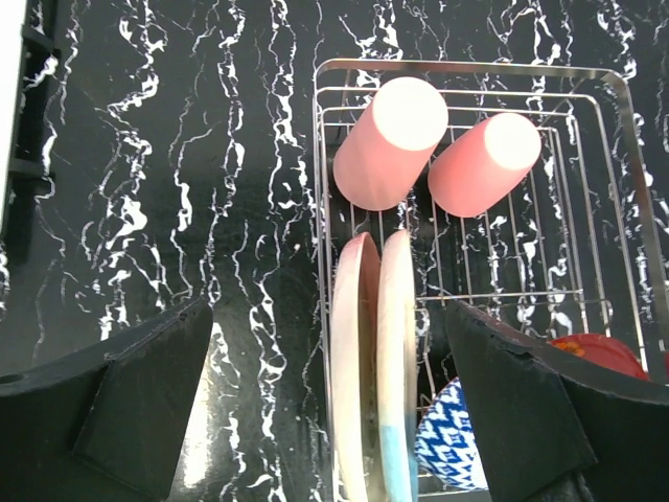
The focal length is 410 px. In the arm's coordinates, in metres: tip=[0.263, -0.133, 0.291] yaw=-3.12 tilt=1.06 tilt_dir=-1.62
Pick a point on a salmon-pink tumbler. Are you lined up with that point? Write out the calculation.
Salmon-pink tumbler: at (382, 157)
Where the gripper would land if lowered vertically: (298, 323)
Error right in the image ≈ 0.058 m
Error up in the image ≈ 0.129 m
Image right, in the arm's axes = (cos(yaw), sin(yaw)) = (cos(-3.12), sin(-3.12)) = (-1.000, -0.022)
Image up, in the arm's axes = (-sin(yaw), cos(yaw)) = (0.022, -1.000)
Move = error right × image right + error up × image up = 0.058 × (-1.000, -0.022) + 0.129 × (0.022, -1.000) = (-0.055, -0.130) m
New position = tip + move = (0.263, -0.133) + (-0.055, -0.130) = (0.208, -0.263) m
Distance to move = √((-0.055)² + (-0.130)²) = 0.141 m
Lined up (within 0.02 m)? 0.141 ≥ 0.02, so no
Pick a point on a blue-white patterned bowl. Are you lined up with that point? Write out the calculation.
Blue-white patterned bowl: at (446, 452)
Where the gripper would land if lowered vertically: (298, 323)
Error right in the image ≈ 0.116 m
Error up in the image ≈ -0.102 m
Image right, in the arm's axes = (cos(yaw), sin(yaw)) = (cos(-3.12), sin(-3.12)) = (-1.000, -0.022)
Image up, in the arm's axes = (-sin(yaw), cos(yaw)) = (0.022, -1.000)
Move = error right × image right + error up × image up = 0.116 × (-1.000, -0.022) + (-0.102) × (0.022, -1.000) = (-0.118, 0.099) m
New position = tip + move = (0.263, -0.133) + (-0.118, 0.099) = (0.145, -0.034) m
Distance to move = √((-0.118)² + 0.099²) = 0.154 m
Lined up (within 0.02 m)? 0.154 ≥ 0.02, so no
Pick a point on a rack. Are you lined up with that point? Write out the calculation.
Rack: at (560, 260)
Where the gripper would land if lowered vertically: (298, 323)
Error right in the image ≈ 0.304 m
Error up in the image ≈ 0.075 m
Image right, in the arm's axes = (cos(yaw), sin(yaw)) = (cos(-3.12), sin(-3.12)) = (-1.000, -0.022)
Image up, in the arm's axes = (-sin(yaw), cos(yaw)) = (0.022, -1.000)
Move = error right × image right + error up × image up = 0.304 × (-1.000, -0.022) + 0.075 × (0.022, -1.000) = (-0.302, -0.082) m
New position = tip + move = (0.263, -0.133) + (-0.302, -0.082) = (-0.039, -0.215) m
Distance to move = √((-0.302)² + (-0.082)²) = 0.313 m
Lined up (within 0.02 m)? 0.313 ≥ 0.02, so no
